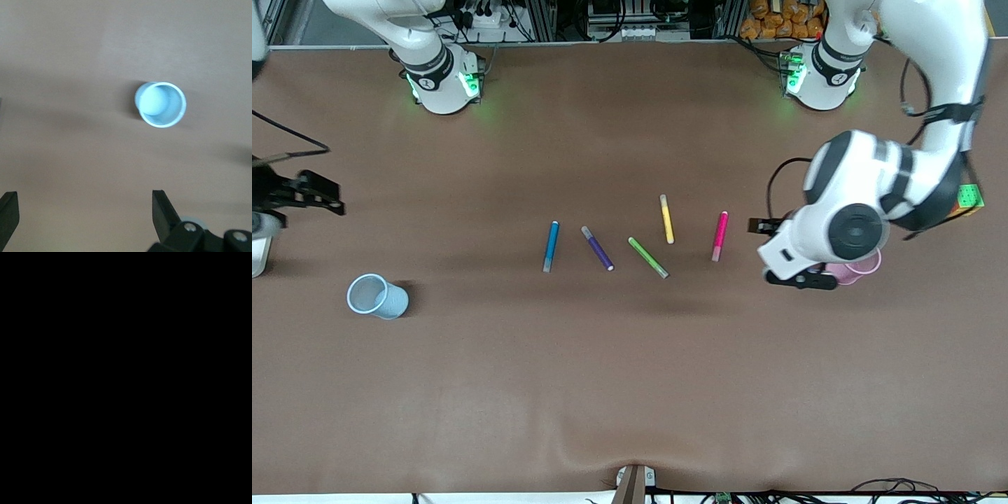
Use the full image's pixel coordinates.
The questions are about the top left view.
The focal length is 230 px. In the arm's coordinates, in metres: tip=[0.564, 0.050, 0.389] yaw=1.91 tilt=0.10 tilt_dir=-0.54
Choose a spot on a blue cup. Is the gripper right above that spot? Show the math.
Blue cup: pixel (160, 105)
Where the gripper would land: (107, 107)
Gap right in the picture ≈ 0.125 m
Gap up in the picture ≈ 0.005 m
Picture right, in the arm's axes = (cos(yaw), sin(yaw)) = (cos(1.91), sin(1.91)) = (-0.333, 0.943)
Picture up, in the arm's axes = (-sin(yaw), cos(yaw)) = (-0.943, -0.333)
Move = gap right · picture right + gap up · picture up = 0.125 · (-0.333, 0.943) + 0.005 · (-0.943, -0.333) = (-0.046, 0.116) m
Target = tip + move = (0.564, 0.050) + (-0.046, 0.116) = (0.518, 0.166) m
Length of the move = √((-0.046)² + 0.116²) = 0.125 m
Lined up (within 0.02 m)? 0.125 ≥ 0.02, so no
